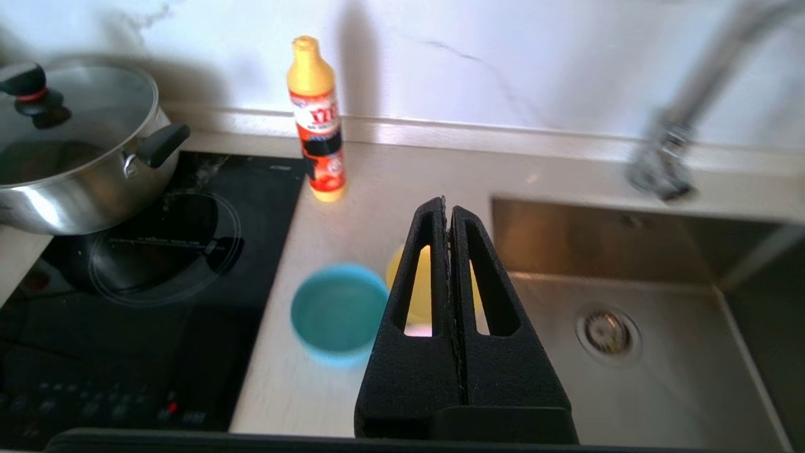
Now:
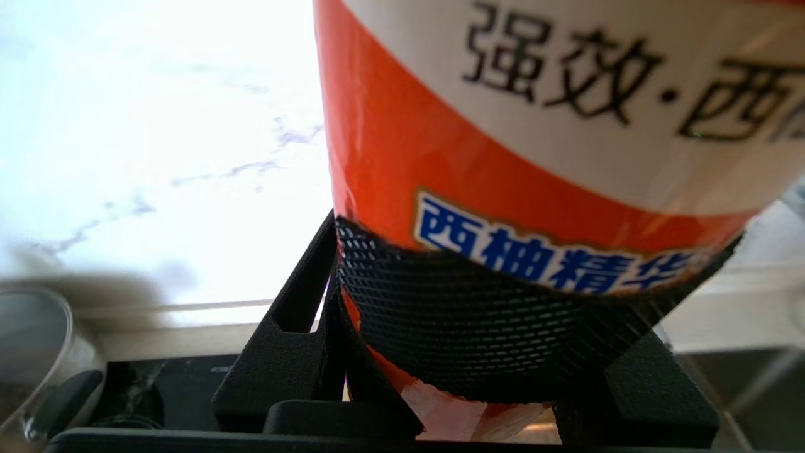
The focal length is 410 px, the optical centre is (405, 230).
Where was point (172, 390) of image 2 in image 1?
[236, 177]
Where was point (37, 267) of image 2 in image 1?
[120, 43]
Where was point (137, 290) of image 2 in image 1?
[209, 85]
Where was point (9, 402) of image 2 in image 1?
[104, 154]
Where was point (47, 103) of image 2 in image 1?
out of view
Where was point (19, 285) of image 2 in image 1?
[104, 58]
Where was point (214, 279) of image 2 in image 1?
[281, 83]
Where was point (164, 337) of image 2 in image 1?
[226, 138]
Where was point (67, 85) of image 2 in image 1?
out of view
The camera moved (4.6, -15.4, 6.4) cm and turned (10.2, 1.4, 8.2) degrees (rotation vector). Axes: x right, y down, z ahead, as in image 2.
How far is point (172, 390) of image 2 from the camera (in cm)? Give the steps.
Match in image 1: (236, 177)
Lens distortion: small
With the camera's turn undone = (236, 177) rotated by (-10.2, -1.4, -8.2) degrees = (224, 275)
Disparity in y = 275 - 390 = -115 px
Pixels from centre = 275 - 230 = 45 px
Depth = (focal length * move down - pixels from centre * move ahead) / disparity = (410 * (-15.4) - 45 * 6.4) / (-115) = (-6314 - 288) / (-115) = -6602 / (-115) = 57.4 cm
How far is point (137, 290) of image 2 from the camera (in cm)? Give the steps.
Match in image 1: (209, 85)
Lens distortion: small
With the camera's turn undone = (209, 85) rotated by (-10.2, -1.4, -8.2) degrees = (191, 190)
Disparity in y = 190 - 290 = -100 px
Pixels from centre = 190 - 230 = -40 px
Depth = (focal length * move down - pixels from centre * move ahead) / disparity = (410 * (-15.4) - (-40) * 6.4) / (-100) = (-6314 - (-256)) / (-100) = -6058 / (-100) = 60.6 cm
